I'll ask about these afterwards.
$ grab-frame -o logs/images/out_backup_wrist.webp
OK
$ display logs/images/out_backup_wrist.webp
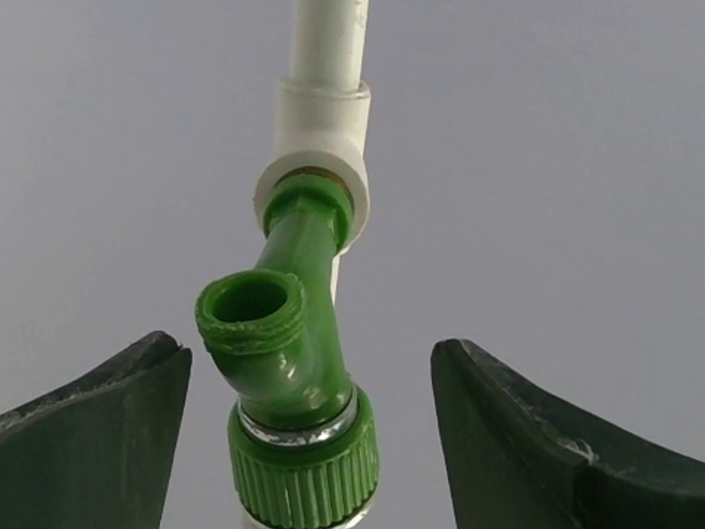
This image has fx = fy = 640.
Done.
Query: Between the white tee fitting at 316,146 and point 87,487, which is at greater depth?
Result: the white tee fitting at 316,146
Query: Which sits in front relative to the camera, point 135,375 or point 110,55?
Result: point 135,375
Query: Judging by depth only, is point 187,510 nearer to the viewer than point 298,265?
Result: no
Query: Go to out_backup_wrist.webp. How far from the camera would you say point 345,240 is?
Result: approx. 20.1 centimeters
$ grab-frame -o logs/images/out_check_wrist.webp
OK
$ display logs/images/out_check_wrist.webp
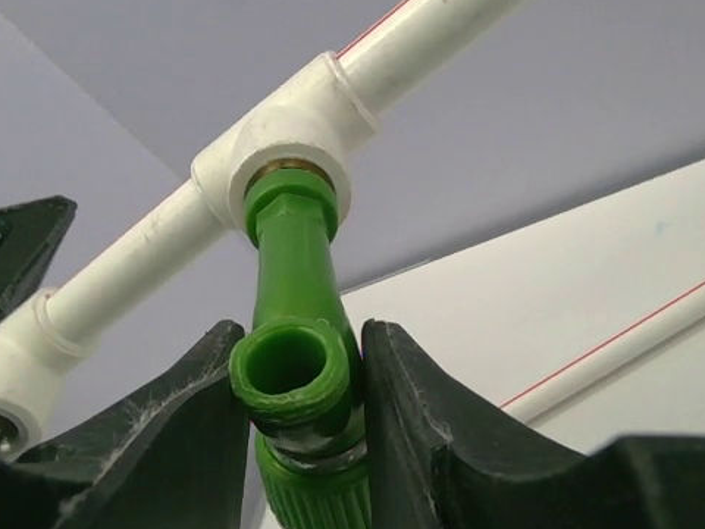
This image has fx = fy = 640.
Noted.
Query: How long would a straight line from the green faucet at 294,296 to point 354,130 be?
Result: approx. 9.0 centimeters
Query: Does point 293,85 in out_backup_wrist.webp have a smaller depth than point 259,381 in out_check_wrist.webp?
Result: no
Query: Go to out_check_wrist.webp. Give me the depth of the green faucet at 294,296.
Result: approx. 13.4 centimeters
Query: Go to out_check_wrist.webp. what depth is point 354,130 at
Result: approx. 20.8 centimeters
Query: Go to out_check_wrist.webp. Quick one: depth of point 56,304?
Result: approx. 24.3 centimeters
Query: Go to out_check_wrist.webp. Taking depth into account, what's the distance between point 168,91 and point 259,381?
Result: approx. 67.6 centimeters
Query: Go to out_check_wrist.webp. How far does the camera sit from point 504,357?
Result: approx. 61.9 centimeters
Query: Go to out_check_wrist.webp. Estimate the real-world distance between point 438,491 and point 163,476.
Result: approx. 3.3 centimeters
